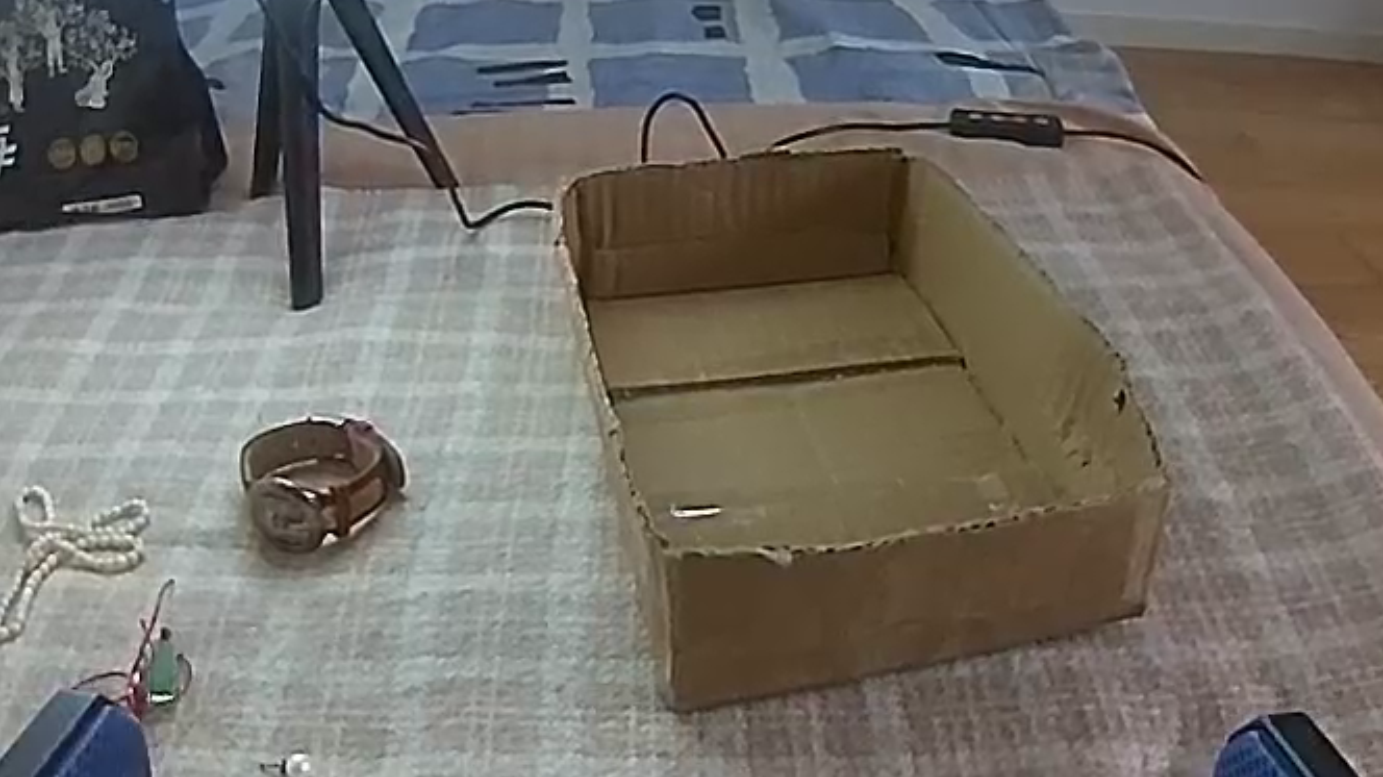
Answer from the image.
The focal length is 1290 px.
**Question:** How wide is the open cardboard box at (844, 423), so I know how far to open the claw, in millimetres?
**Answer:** My estimate is 191mm.

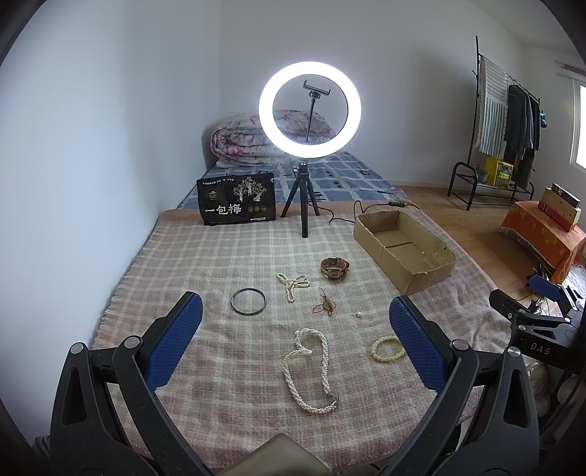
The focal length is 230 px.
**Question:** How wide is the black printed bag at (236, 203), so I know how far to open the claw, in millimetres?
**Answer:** My estimate is 149mm.

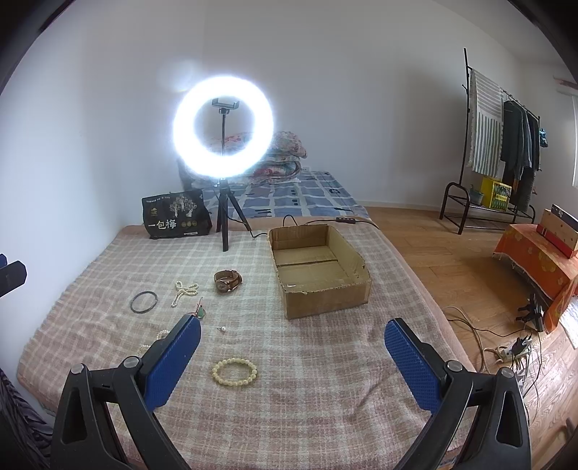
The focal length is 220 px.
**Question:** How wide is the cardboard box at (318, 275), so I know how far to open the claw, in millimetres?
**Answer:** My estimate is 193mm.

